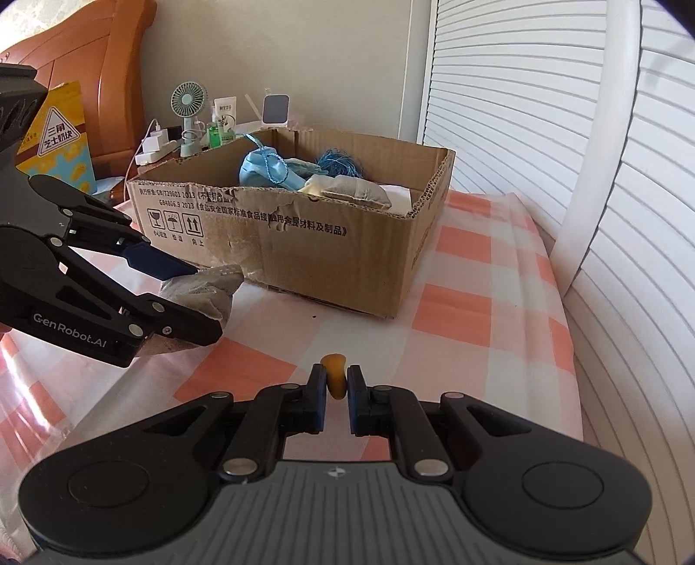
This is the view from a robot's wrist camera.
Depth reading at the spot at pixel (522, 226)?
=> 35.5 centimeters
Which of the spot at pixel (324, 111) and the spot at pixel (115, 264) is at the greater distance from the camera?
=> The spot at pixel (324, 111)
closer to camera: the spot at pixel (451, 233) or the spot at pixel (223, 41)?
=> The spot at pixel (451, 233)
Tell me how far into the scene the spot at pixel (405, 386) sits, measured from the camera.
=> 17.9 centimeters
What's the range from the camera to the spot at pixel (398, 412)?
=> 8.0 centimeters
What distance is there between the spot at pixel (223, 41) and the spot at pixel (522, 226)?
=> 97.6 centimeters
